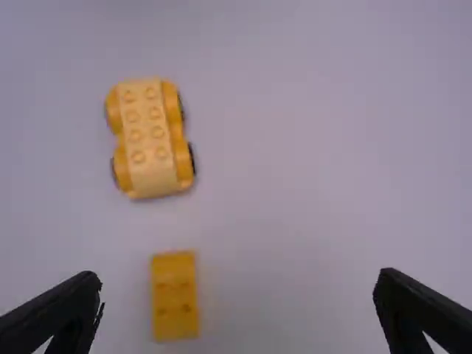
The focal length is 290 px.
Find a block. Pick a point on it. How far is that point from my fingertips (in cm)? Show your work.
Where the fingertips would meet: pixel (239, 286), depth ≈ 9.5 cm
Block: pixel (175, 296), depth ≈ 20.8 cm
Ahead = object depth - fingertip depth = 20.8 - 9.5 = 11.3 cm
Right of the fingertips ≈ -4.5 cm
Down from the fingertips ≈ 4.9 cm
Total distance = √(ahead² + right² + down²) = √(11.3² + (-4.5)² + 4.9²) = 13.1 cm
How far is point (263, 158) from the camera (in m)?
0.262
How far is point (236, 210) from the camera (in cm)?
25.0
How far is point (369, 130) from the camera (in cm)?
28.1
